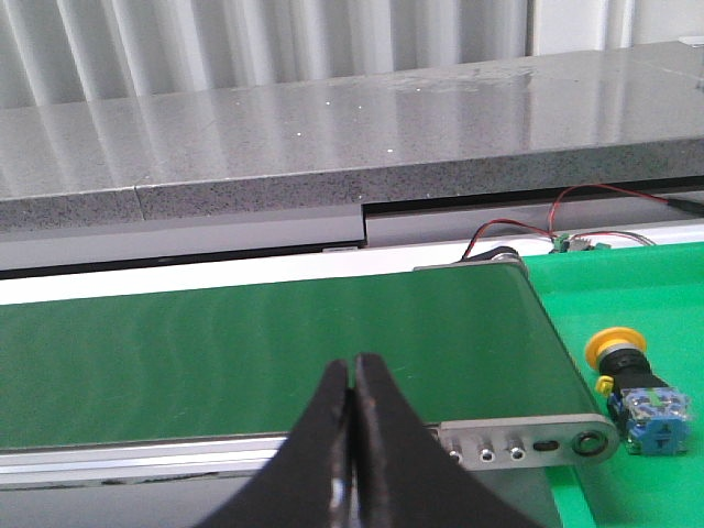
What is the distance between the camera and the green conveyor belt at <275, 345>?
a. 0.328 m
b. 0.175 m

a

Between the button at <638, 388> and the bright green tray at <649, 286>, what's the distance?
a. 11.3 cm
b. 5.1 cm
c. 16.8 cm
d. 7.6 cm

c

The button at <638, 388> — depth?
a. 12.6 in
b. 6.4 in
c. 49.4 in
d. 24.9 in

a

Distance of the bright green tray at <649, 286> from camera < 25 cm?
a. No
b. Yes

a

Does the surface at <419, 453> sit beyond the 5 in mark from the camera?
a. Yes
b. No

b

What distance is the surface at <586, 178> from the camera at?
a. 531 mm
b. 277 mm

a

